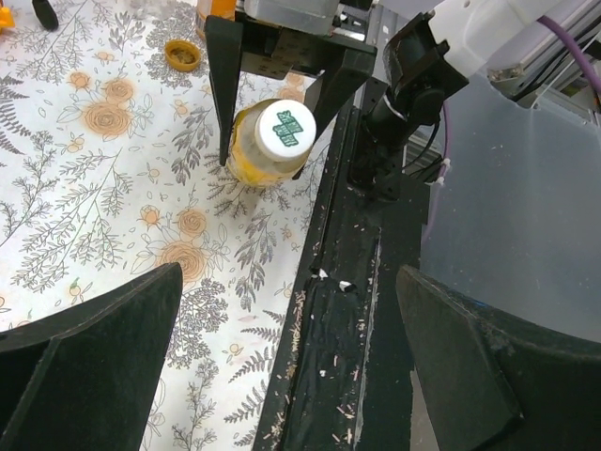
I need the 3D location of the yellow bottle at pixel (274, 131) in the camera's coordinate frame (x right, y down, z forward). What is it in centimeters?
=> (-0.9, -4.8, 18.3)
